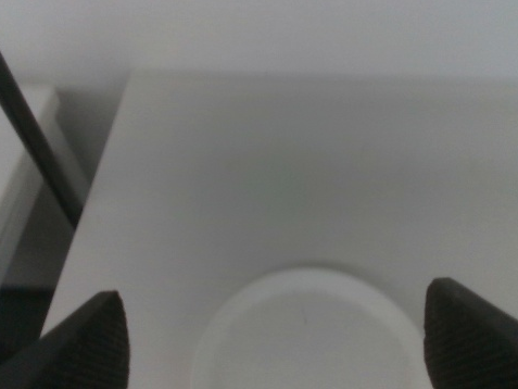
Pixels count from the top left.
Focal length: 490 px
(1) How far off is the dark bar near column 10, row 105 from whoever took this picture? (in mm) Roughly is fine.
Solution: 384 millimeters
(2) Which way is the dark bar near column 10, row 105 from the fingertips, left or right, and how far? (in mm) Roughly is fine.
Solution: left by 201 millimeters
